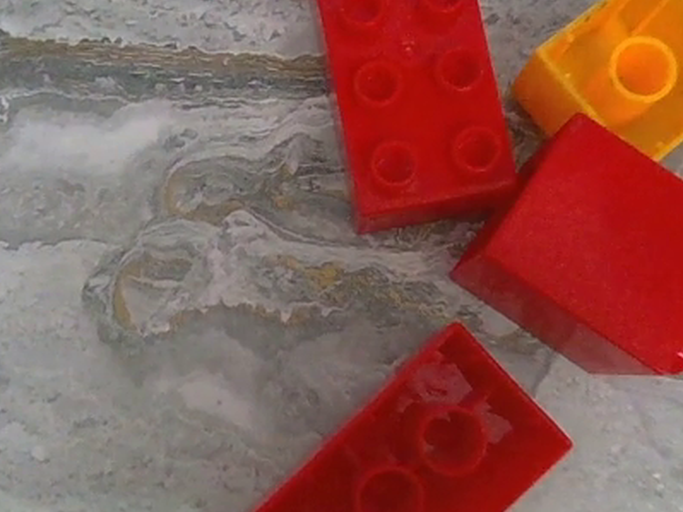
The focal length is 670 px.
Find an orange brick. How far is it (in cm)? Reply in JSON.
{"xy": [635, 71], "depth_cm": 13.3}
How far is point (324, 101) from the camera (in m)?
0.151
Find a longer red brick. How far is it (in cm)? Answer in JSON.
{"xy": [409, 67], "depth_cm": 13.2}
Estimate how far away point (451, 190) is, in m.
0.130
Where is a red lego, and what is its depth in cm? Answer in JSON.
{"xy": [387, 504], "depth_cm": 12.7}
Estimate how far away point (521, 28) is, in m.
0.152
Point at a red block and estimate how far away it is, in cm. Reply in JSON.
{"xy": [605, 247], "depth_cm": 11.8}
